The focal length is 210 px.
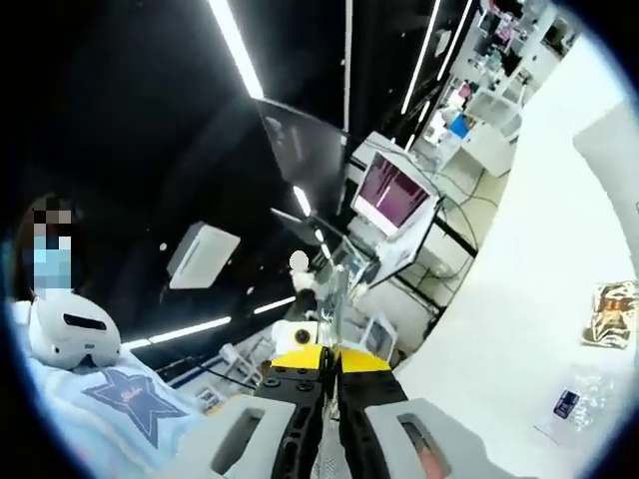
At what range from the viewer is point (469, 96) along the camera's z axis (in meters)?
2.90

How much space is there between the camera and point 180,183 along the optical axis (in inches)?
68.16

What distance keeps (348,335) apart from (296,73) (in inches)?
113.11

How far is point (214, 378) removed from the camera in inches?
146.96

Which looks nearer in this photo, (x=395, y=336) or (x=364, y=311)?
(x=395, y=336)

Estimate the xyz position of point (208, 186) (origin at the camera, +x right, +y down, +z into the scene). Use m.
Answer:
(-1.454, -0.747, 2.071)

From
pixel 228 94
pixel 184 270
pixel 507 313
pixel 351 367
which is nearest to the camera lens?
pixel 351 367

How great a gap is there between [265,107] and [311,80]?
244.7 centimetres

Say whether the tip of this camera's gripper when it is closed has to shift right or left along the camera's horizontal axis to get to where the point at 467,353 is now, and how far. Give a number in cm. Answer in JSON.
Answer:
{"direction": "right", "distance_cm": 18.7}

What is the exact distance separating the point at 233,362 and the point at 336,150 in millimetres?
5285

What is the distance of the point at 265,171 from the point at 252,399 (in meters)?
2.94

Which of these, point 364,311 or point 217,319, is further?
point 217,319

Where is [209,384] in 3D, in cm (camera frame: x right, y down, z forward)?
(-284.7, 309.5, 350.3)

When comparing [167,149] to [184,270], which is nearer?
[167,149]

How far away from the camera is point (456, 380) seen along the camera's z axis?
0.22 metres

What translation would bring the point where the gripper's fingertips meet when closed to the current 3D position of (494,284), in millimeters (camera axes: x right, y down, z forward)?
(264, 4, 152)

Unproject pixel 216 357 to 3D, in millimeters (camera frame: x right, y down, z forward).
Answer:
(-3041, 2803, 4370)

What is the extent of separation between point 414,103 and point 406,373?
573.1 cm

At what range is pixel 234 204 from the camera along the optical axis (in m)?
2.58

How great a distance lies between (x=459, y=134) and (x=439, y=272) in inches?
74.30

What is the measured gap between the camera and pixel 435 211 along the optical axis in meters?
0.56

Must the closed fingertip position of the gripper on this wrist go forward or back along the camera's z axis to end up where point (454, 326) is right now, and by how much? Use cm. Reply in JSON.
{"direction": "forward", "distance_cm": 19.5}

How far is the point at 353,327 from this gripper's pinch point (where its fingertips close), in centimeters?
136.9

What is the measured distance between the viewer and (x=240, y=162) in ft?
7.24

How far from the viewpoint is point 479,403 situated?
14.7 cm

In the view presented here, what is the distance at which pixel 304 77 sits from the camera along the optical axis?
2.03 m

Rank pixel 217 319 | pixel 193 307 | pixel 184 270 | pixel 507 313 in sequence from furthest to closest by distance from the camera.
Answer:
pixel 217 319, pixel 193 307, pixel 184 270, pixel 507 313
